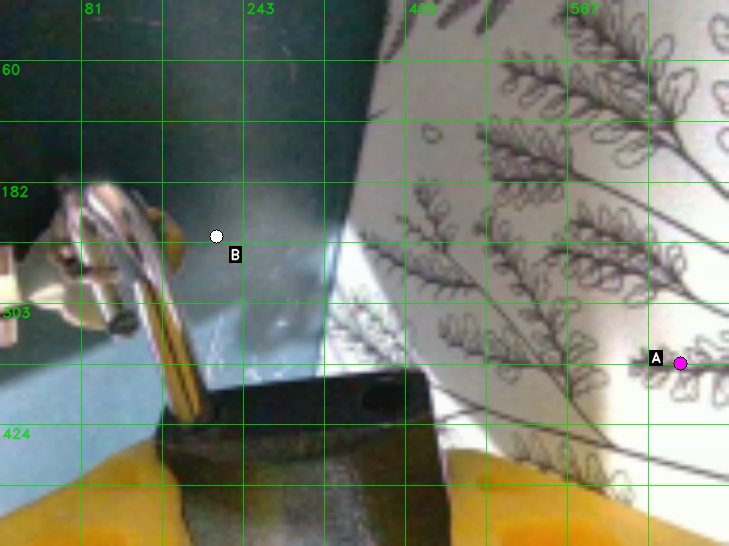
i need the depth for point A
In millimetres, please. 79 millimeters
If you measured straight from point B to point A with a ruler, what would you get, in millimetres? 67 millimeters
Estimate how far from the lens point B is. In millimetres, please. 111 millimeters
